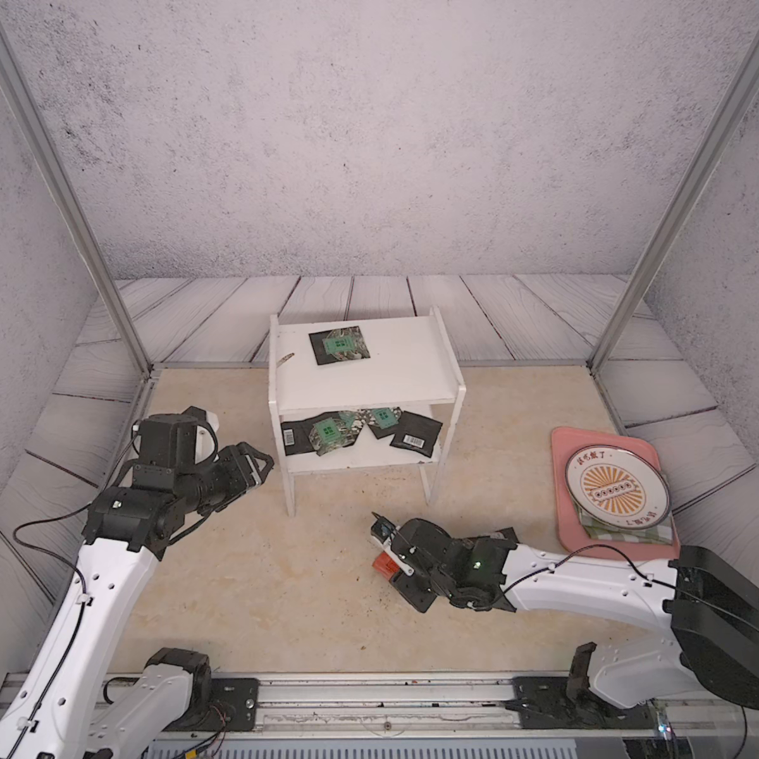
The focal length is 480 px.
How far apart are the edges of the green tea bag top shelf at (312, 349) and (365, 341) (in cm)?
8.9
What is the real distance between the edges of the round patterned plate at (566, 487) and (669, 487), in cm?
20.7
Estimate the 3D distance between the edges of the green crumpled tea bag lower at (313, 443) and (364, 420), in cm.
10.8
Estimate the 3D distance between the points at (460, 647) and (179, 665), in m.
0.455
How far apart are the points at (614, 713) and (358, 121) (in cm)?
99.2
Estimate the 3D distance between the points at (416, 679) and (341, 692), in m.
0.124
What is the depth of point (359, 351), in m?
0.791
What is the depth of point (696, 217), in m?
0.924
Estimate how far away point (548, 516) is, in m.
0.954
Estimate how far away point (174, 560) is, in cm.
91.0
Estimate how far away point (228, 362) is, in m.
1.275
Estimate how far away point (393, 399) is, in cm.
72.4
